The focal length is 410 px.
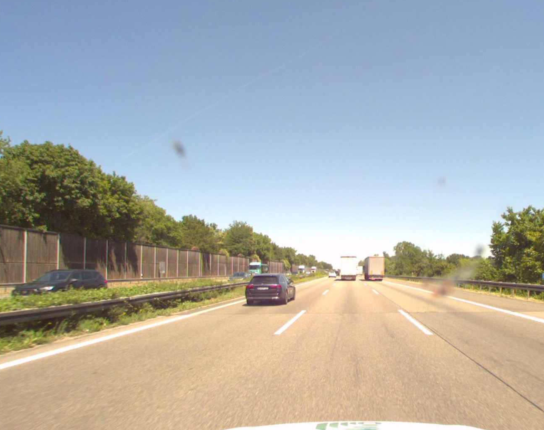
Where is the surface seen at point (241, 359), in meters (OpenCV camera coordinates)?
(-0.50, 2.49, 7.03)

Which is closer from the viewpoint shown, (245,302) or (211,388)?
(211,388)

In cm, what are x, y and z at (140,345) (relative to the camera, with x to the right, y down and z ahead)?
(-274, 279, 906)

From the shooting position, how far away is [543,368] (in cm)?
544

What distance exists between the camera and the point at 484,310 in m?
13.5

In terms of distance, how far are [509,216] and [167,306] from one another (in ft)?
106

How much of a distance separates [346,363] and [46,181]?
42.4 metres

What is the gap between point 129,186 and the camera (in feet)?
175

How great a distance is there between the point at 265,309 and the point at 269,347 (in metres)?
8.54

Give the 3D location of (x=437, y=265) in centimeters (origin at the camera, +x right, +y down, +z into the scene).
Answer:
(2657, 783, 6083)

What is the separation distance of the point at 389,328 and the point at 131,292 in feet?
31.6

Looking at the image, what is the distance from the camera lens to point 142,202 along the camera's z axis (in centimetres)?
6404

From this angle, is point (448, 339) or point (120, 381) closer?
point (120, 381)

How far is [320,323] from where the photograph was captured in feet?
37.9

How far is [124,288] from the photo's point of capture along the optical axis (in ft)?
55.0

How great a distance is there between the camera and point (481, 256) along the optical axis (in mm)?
42528

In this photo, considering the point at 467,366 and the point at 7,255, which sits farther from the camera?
the point at 7,255

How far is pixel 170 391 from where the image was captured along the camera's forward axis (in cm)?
536

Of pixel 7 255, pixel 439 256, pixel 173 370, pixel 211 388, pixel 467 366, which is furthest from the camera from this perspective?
pixel 439 256

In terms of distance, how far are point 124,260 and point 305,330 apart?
4906cm

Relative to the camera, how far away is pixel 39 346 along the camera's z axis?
32.0ft

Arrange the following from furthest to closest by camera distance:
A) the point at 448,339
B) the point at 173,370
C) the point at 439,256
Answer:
the point at 439,256 > the point at 448,339 > the point at 173,370

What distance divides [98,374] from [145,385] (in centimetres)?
124
